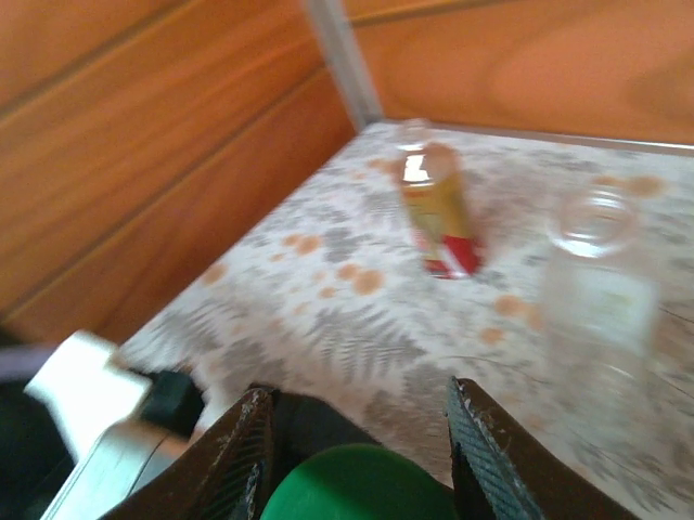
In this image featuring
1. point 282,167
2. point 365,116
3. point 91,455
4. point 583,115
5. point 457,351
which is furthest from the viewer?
point 365,116

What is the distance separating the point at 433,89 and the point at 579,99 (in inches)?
9.95

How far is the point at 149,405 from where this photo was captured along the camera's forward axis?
0.108 m

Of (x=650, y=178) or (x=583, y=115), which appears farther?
(x=583, y=115)

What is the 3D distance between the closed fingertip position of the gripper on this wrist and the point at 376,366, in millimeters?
356

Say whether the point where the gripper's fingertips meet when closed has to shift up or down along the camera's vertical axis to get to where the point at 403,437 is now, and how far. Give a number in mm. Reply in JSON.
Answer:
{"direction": "down", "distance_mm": 123}

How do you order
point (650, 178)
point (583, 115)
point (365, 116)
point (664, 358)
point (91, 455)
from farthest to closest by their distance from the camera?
point (365, 116)
point (583, 115)
point (650, 178)
point (664, 358)
point (91, 455)

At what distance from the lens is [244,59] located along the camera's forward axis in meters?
0.714

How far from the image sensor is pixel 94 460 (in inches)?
3.57

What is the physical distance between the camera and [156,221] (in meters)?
0.704

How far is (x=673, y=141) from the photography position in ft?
1.688

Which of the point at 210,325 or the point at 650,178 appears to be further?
the point at 210,325

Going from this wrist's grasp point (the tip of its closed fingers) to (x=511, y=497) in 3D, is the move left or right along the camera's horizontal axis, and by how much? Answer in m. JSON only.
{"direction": "right", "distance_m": 0.021}

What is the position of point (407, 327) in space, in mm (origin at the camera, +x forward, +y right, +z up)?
(462, 64, -69)

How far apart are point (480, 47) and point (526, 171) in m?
0.208

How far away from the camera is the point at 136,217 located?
0.681m

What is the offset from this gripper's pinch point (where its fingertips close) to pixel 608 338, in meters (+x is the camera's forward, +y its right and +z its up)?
(0.187, 0.174, -0.018)

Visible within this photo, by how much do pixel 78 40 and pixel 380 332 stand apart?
1.826 ft

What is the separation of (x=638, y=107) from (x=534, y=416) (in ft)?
1.372

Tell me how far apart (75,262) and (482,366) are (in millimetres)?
608

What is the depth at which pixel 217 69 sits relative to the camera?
0.690 m

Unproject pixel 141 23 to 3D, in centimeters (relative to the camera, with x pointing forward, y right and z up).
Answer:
(60.3, -29.9, 34.8)

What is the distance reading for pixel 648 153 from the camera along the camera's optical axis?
1.651 ft

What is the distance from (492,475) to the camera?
0.066 meters

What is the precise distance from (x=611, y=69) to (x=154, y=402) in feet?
2.012

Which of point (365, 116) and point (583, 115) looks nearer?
point (583, 115)

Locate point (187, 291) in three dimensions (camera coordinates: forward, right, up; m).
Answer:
(0.689, -0.264, -0.046)
